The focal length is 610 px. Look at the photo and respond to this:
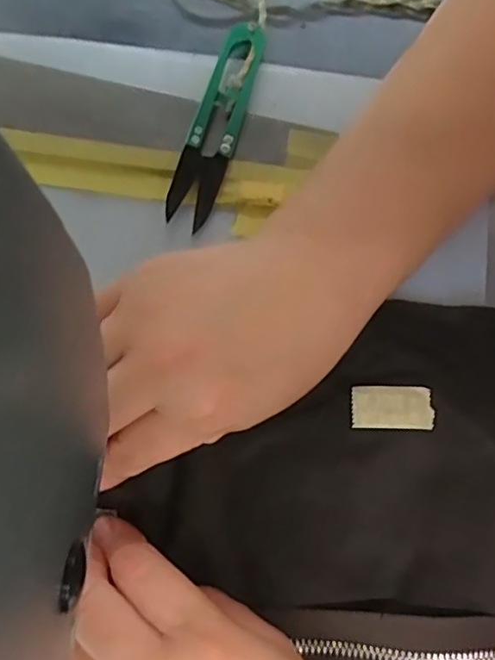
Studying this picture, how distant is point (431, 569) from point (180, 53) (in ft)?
0.882

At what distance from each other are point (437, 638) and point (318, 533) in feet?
0.202

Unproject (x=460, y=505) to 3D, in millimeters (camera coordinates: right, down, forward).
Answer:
(92, 76, 250)

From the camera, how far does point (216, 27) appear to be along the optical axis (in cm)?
32.1

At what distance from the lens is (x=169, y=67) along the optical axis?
0.312 metres

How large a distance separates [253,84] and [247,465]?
0.184 meters

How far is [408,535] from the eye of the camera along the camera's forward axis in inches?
9.66

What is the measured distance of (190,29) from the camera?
0.322m

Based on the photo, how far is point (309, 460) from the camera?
0.829 feet

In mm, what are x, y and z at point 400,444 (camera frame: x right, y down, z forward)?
(66, 49, 254)

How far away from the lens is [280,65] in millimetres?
316

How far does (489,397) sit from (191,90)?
201 millimetres

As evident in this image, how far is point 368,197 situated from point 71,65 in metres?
0.167

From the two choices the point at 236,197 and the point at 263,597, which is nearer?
the point at 263,597

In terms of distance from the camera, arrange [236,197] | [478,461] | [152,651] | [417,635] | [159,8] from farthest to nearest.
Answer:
[159,8], [236,197], [478,461], [417,635], [152,651]

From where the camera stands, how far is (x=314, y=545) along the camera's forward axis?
241 mm

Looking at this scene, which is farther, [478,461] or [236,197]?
[236,197]

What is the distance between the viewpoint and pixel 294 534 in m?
0.242

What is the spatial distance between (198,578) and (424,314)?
0.494 feet

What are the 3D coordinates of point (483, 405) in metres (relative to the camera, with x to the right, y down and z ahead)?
(0.101, 0.032, 0.253)

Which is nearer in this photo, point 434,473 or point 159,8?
point 434,473

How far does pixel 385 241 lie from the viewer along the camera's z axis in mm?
237

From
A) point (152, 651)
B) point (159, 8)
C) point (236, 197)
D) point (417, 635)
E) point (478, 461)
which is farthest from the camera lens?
point (159, 8)
